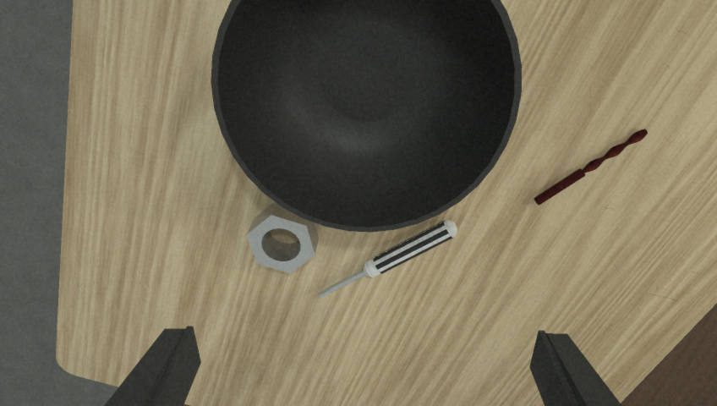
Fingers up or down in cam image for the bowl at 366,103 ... Up.
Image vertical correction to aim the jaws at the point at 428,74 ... Up.
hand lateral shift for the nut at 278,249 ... 5.7 centimeters to the left.
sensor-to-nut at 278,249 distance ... 30.8 centimeters.
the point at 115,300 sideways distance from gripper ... 18.5 centimeters to the left.
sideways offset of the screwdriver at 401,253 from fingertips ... 2.3 centimeters to the right.
